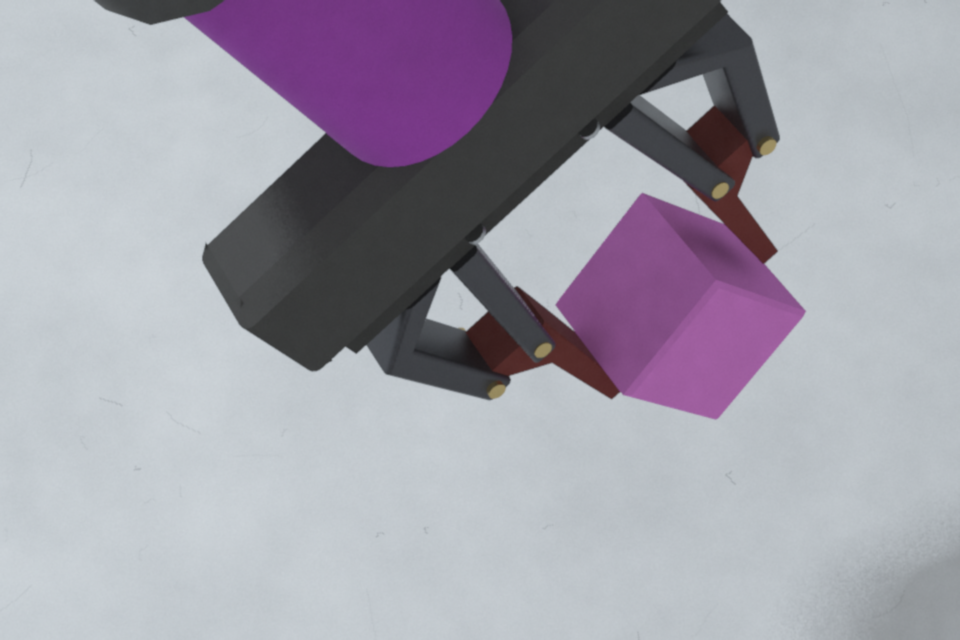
pixel (648,143) camera range = 440mm
foreground pick, the block seen at (678,309) vs pixel (815,148) = the block seen at (678,309)
line length pixel (648,143) to the block seen at (678,309) = 55mm
depth of pixel (477,391) = 471mm
pixel (925,20) depth (from camera) = 763mm
